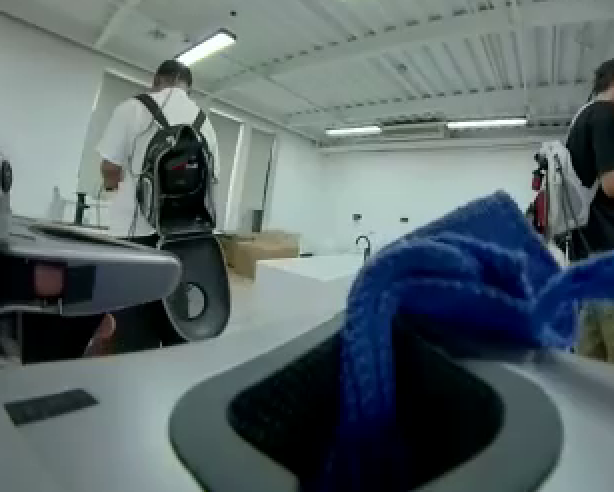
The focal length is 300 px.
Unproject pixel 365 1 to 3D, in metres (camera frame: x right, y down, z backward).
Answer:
(0.416, -2.129, -2.063)

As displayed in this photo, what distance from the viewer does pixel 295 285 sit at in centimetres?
227.8

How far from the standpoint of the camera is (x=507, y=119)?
3.372 m

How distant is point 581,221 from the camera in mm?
802

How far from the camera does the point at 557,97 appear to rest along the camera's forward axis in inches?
107.83

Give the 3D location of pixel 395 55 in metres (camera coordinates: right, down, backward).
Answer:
(0.938, -2.158, -2.877)

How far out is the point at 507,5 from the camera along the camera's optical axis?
1.626 m

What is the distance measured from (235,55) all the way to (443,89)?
114.55 inches

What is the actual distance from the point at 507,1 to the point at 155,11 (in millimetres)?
3591

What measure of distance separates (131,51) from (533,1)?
16.394 ft

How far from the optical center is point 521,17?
1592 mm

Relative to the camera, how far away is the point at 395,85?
3651 millimetres

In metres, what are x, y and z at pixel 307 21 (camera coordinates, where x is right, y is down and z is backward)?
(-0.105, -2.226, -2.537)

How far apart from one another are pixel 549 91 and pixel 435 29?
2.091 metres

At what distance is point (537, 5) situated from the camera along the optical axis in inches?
57.84

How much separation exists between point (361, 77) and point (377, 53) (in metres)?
1.021

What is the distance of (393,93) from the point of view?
394.8 centimetres
